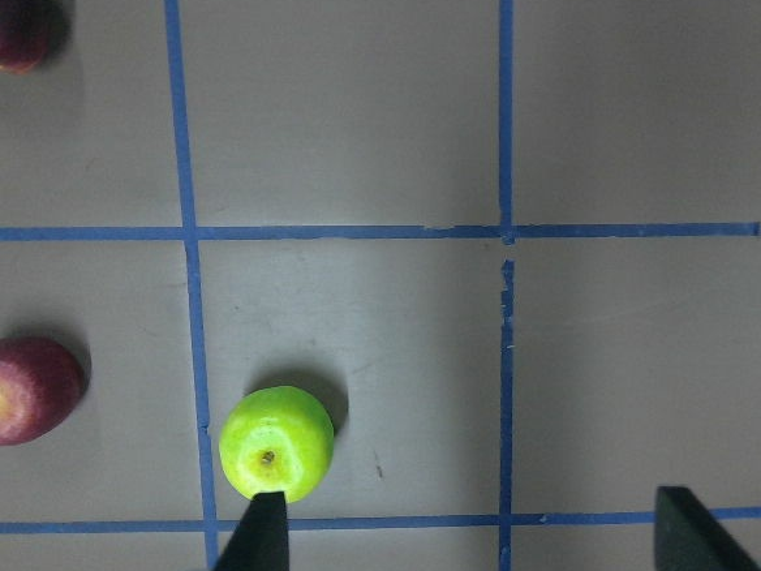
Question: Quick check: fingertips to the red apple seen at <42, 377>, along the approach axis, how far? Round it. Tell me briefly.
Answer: 26 cm in the pointing direction.

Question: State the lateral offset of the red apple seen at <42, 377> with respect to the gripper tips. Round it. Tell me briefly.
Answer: Maybe 28 cm left.

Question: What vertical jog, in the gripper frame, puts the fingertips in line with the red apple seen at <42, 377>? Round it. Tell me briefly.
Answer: Go 4 cm down.

